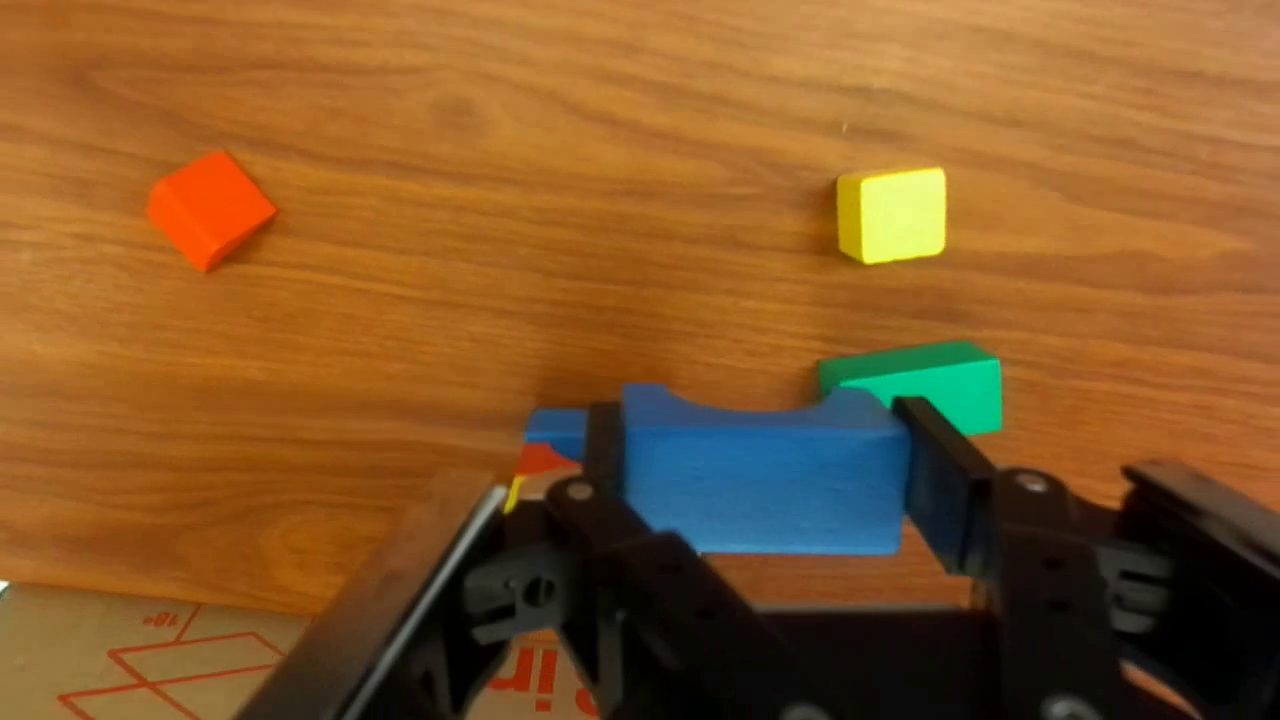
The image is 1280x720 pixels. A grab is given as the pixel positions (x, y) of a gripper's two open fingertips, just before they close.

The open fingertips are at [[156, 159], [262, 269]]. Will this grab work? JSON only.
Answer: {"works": true}

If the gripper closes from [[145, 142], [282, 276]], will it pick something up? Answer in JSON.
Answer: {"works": true}

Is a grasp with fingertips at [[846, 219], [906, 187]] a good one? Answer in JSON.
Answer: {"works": false, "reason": "too_narrow"}

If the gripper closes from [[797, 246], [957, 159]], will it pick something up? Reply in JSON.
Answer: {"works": true}

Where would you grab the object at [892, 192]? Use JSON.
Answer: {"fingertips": [[811, 221], [949, 200]]}

